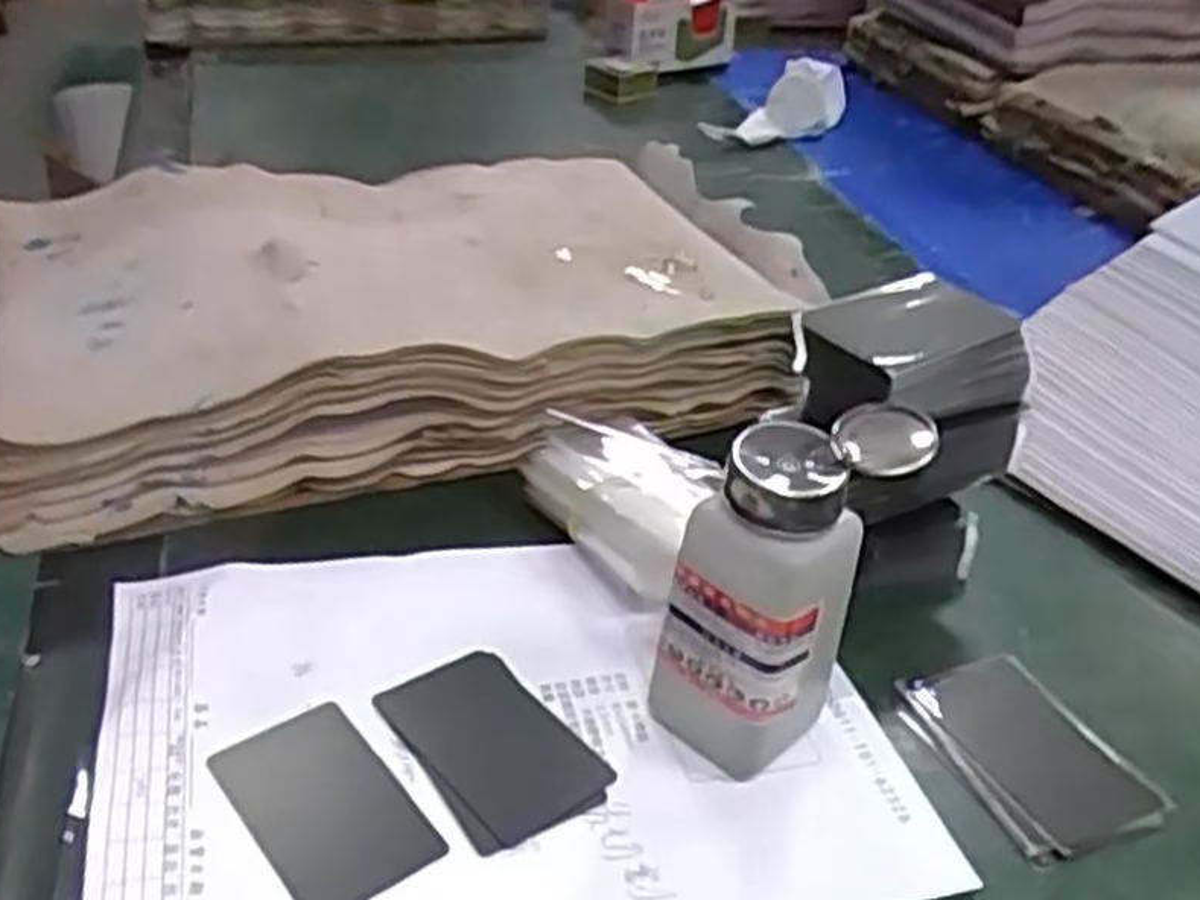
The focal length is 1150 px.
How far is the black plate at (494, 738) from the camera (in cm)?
43.8
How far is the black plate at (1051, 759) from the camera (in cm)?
44.8
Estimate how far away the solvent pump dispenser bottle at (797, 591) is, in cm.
42.2
